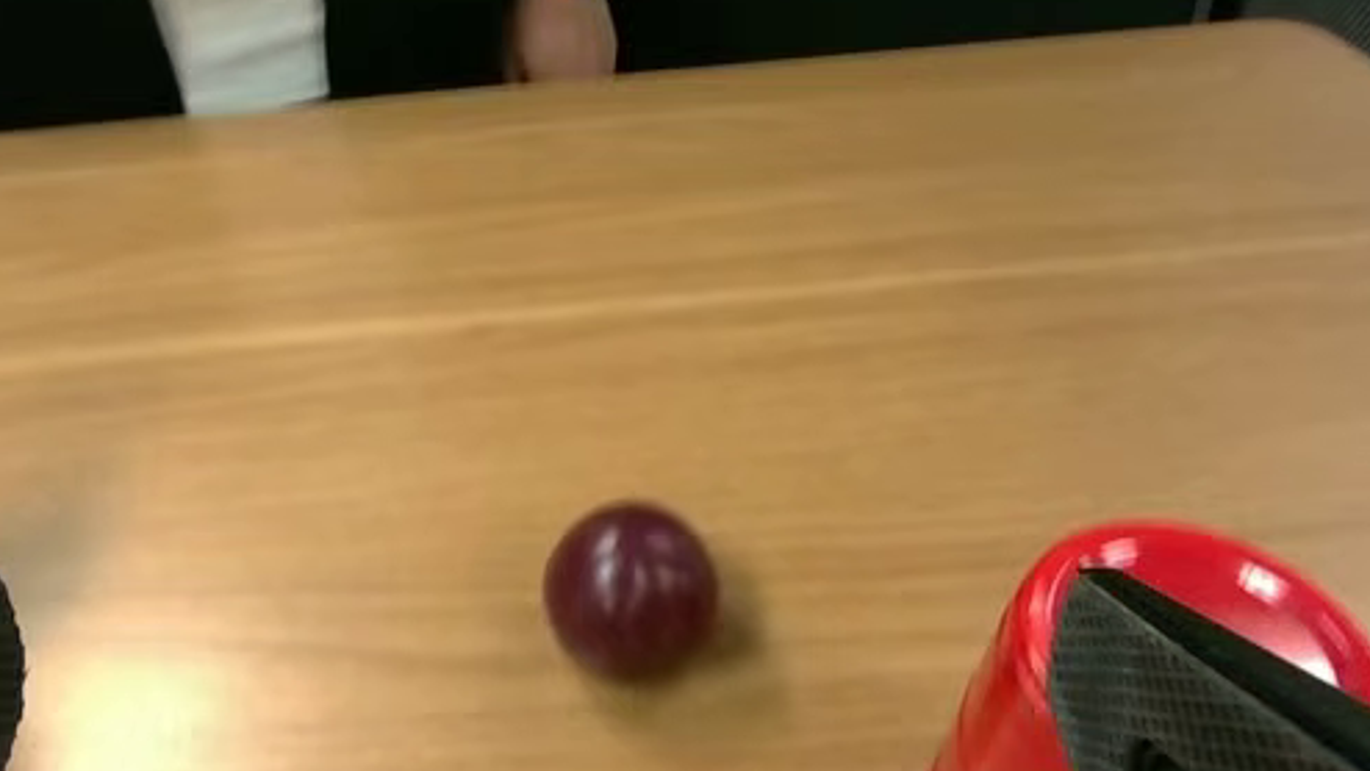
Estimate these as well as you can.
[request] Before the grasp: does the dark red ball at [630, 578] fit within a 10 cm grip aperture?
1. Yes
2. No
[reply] 1. Yes
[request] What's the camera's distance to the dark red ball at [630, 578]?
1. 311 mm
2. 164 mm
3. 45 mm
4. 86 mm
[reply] 1. 311 mm
